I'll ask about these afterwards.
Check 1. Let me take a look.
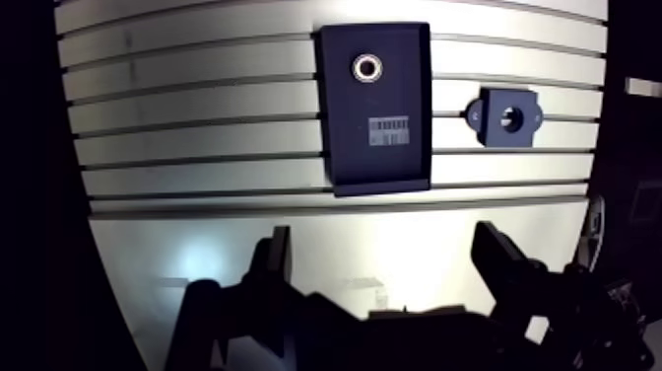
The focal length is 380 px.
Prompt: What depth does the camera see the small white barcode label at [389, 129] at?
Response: 463 millimetres.

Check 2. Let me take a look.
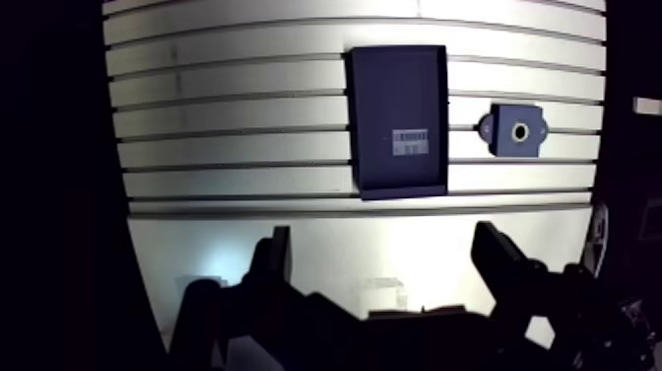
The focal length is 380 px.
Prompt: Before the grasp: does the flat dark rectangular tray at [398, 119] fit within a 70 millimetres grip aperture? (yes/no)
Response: No.

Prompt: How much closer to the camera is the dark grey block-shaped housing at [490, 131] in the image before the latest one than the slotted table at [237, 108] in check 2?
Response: 74 millimetres.

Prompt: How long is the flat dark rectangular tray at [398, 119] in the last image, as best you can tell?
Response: 209 millimetres.

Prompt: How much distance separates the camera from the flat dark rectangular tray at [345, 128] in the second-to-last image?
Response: 464 millimetres.

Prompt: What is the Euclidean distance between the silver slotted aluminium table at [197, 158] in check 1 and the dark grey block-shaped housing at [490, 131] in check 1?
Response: 387 millimetres.

